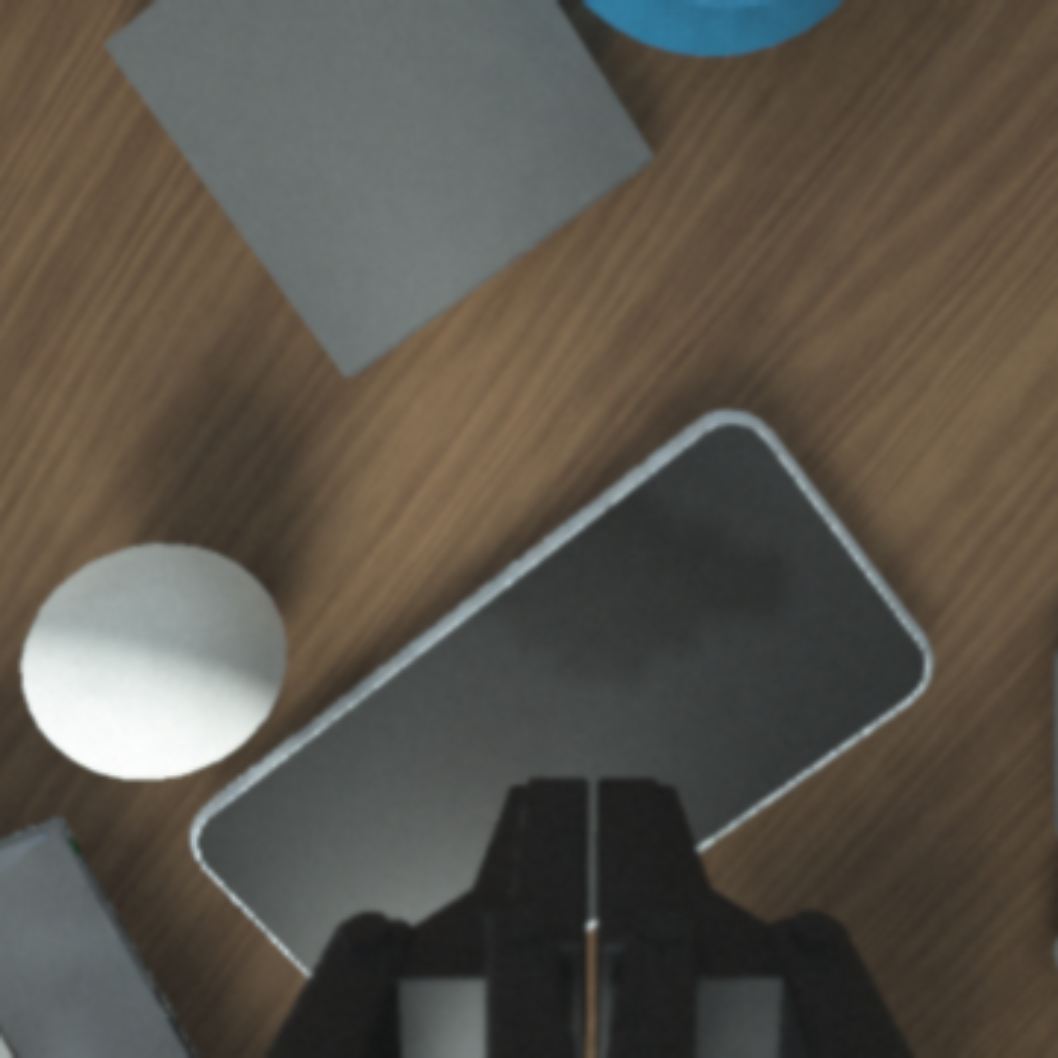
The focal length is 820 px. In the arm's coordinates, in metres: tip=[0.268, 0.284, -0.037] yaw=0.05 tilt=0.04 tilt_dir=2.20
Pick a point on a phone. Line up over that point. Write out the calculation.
Phone: at (592, 674)
Spot straight below the gripper: (597, 715)
Offset right in the picture ≈ -0.001 m
Offset up in the picture ≈ 0.009 m
Picture right, in the arm's axes = (cos(yaw), sin(yaw)) = (cos(0.05), sin(0.05)) = (0.999, 0.050)
Picture up, in the arm's axes = (-sin(yaw), cos(yaw)) = (-0.050, 0.999)
Move = offset right · picture right + offset up · picture up = -0.001 · (0.999, 0.050) + 0.009 · (-0.050, 0.999) = (-0.001, 0.009) m
Goal = tip + move = (0.268, 0.284) + (-0.001, 0.009) = (0.267, 0.293) m
Distance to move = √((-0.001)² + 0.009²) = 0.009 m
Lined up already (within 0.02 m)? 0.009 < 0.02, so yes
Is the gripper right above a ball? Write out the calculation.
Ball: at (154, 659)
Spot straight below the gripper: (597, 715)
Offset right in the picture ≈ -0.067 m
Offset up in the picture ≈ 0.020 m
Picture right, in the arm's axes = (cos(yaw), sin(yaw)) = (cos(0.05), sin(0.05)) = (0.999, 0.050)
Picture up, in the arm's axes = (-sin(yaw), cos(yaw)) = (-0.050, 0.999)
Move = offset right · picture right + offset up · picture up = -0.067 · (0.999, 0.050) + 0.020 · (-0.050, 0.999) = (-0.068, 0.017) m
Goal = tip + move = (0.268, 0.284) + (-0.068, 0.017) = (0.200, 0.301) m
Distance to move = √((-0.068)² + 0.017²) = 0.070 m
Lined up (within 0.02 m)? 0.070 ≥ 0.02, so no
